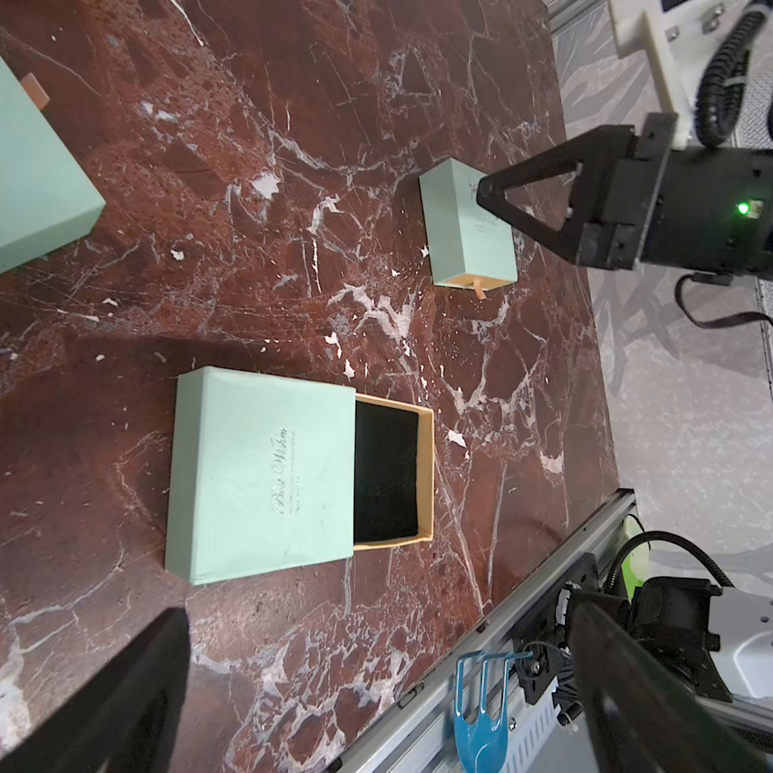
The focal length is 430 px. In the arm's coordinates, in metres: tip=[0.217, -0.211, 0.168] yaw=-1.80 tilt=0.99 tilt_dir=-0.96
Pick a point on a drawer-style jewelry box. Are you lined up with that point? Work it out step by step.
Drawer-style jewelry box: pixel (262, 475)
Going straight down, the gripper lands at: (140, 551)
Offset right in the image ≈ 0.042 m
Offset up in the image ≈ 0.033 m
Image right, in the arm's axes = (cos(yaw), sin(yaw)) = (cos(-1.80), sin(-1.80)) = (-0.227, -0.974)
Image up, in the arm's axes = (-sin(yaw), cos(yaw)) = (0.974, -0.227)
Move = offset right × image right + offset up × image up = 0.042 × (-0.227, -0.974) + 0.033 × (0.974, -0.227) = (0.023, -0.048) m
Goal = tip + move = (0.217, -0.211) + (0.023, -0.048) = (0.240, -0.259) m
Length of the move = √(0.023² + (-0.048)²) = 0.053 m
Lined up (within 0.02 m)? 0.053 ≥ 0.02, so no
